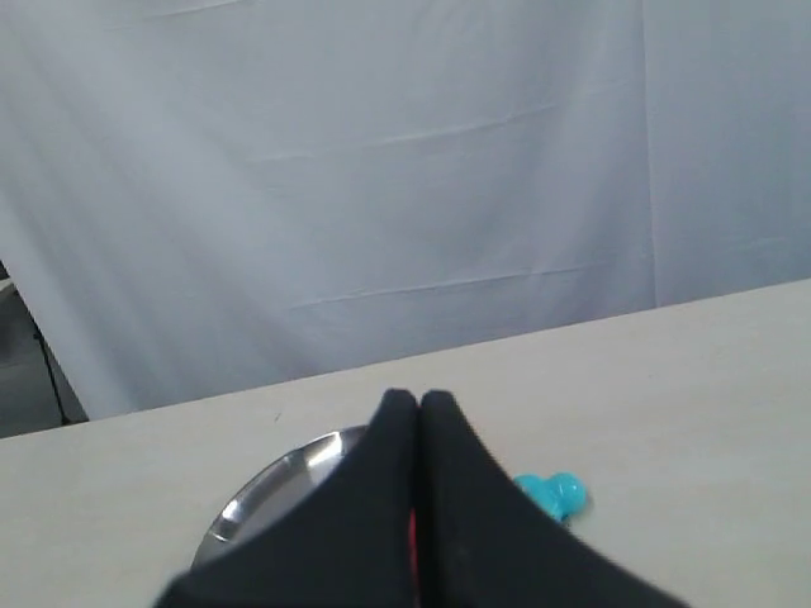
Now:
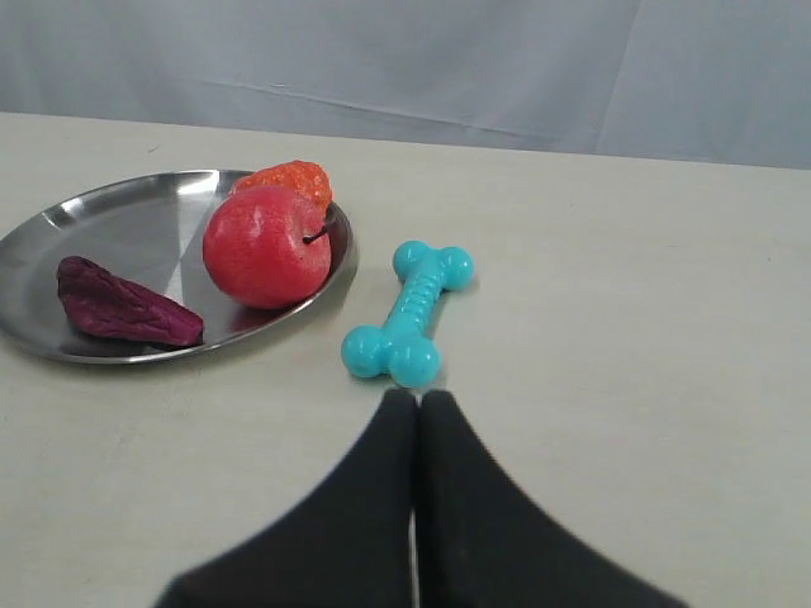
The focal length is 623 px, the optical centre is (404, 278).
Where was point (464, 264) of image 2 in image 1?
[574, 487]
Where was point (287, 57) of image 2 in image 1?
[354, 268]
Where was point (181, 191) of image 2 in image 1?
[314, 463]
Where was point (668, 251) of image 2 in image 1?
[756, 411]
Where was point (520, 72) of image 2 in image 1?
[560, 218]
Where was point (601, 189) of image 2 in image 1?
[672, 351]
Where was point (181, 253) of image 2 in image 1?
hidden
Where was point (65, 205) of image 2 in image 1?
[226, 513]
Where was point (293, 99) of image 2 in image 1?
[368, 299]
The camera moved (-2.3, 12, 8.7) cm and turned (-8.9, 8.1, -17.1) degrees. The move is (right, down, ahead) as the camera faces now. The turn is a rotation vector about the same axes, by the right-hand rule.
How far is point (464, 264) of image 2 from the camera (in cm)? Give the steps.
Same point in image 1: (574, 487)
Lens distortion: small
Without the rotation = (574, 487) rotated by (8.9, -8.1, 17.1) degrees = (428, 407)
Shift in y = 407 − 264 = 143 px
Pixels from centre = 407 − 278 = 129 px
Depth = (focal length × move down − pixels from centre × move ahead) ÷ shift = (623 × 12 − 129 × 8.7) ÷ 143 = (7476 − 1122.3) ÷ 143 = 6353.7 ÷ 143 = 44.4 cm
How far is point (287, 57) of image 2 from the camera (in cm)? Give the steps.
Same point in image 1: (354, 268)
Lens distortion: small
Without the rotation = (354, 268) rotated by (8.9, -8.1, 17.1) degrees = (283, 142)
Shift in y = 142 − 57 = 85 px
Pixels from centre = 142 − 278 = -136 px
Depth = (focal length × move down − pixels from centre × move ahead) ÷ shift = (623 × 12 − (-136) × 8.7) ÷ 85 = (7476 − (-1183.2)) ÷ 85 = 8659.2 ÷ 85 = 101.9 cm
